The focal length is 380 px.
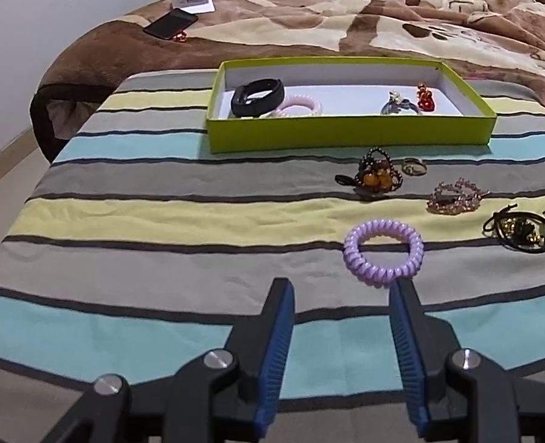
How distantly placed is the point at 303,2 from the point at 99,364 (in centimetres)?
112.0

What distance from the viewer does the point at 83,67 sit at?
694 millimetres

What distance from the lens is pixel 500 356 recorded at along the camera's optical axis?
16.8cm

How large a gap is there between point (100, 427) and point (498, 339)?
19.8 centimetres

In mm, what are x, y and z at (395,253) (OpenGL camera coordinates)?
(78, -21, -230)

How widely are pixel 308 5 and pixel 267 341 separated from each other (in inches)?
44.06

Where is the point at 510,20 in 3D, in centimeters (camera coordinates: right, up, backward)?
(76.9, 66.9, -92.3)

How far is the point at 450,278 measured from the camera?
0.696 ft

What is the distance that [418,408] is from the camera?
0.069 metres

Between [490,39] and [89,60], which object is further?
[490,39]

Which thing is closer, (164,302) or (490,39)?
(164,302)

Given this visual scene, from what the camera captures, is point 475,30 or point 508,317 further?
point 475,30

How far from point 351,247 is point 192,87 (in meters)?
0.313

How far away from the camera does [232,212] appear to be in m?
0.268

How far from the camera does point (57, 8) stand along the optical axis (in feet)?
3.976

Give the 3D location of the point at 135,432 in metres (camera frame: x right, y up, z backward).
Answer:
(-0.033, -0.048, -0.072)

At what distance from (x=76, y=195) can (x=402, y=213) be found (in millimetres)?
264

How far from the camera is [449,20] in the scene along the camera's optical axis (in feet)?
3.137

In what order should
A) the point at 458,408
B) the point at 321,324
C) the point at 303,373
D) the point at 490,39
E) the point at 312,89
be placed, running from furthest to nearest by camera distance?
the point at 490,39, the point at 312,89, the point at 321,324, the point at 303,373, the point at 458,408

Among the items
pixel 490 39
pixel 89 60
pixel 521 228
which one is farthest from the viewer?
pixel 490 39

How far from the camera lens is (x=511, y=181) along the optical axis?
28.1 centimetres

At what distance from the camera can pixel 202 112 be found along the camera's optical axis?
38.5 cm
